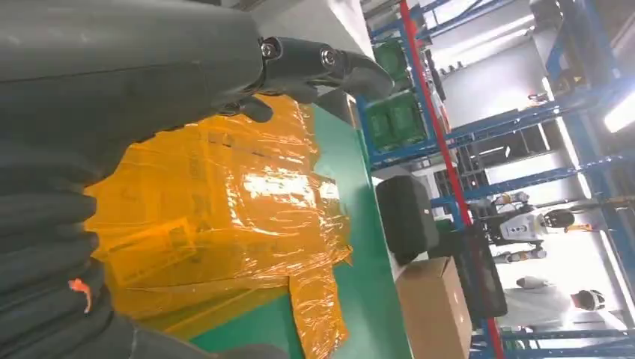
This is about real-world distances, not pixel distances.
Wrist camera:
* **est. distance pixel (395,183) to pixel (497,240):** 237 cm
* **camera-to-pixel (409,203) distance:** 83 cm
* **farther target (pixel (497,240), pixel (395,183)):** Pixel (497,240)
